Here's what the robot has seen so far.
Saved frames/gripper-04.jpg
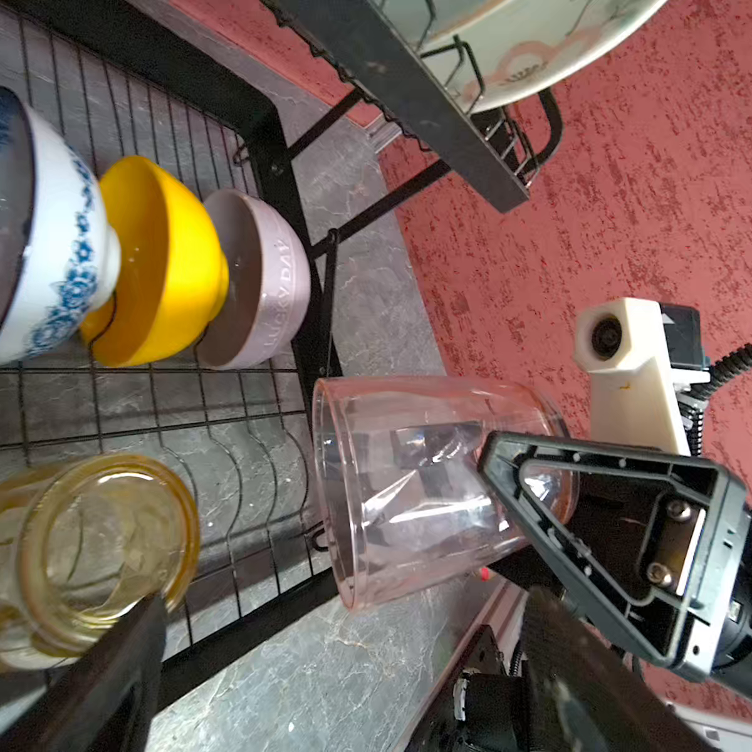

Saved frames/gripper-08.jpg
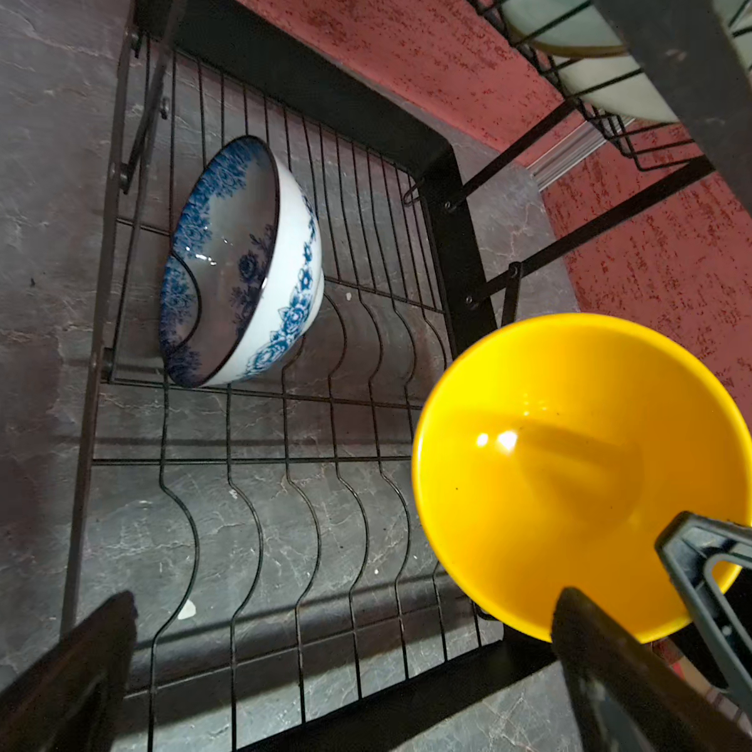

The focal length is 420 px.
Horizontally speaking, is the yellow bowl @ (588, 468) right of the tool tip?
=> Yep
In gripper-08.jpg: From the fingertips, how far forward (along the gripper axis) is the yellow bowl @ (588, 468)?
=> Around 8.2 centimeters forward.
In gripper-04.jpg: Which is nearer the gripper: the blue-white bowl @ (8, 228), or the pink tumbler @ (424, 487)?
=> Go with the pink tumbler.
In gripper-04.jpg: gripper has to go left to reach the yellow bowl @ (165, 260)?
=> Yep
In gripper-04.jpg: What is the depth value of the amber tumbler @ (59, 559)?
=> Close to 13.7 centimeters.
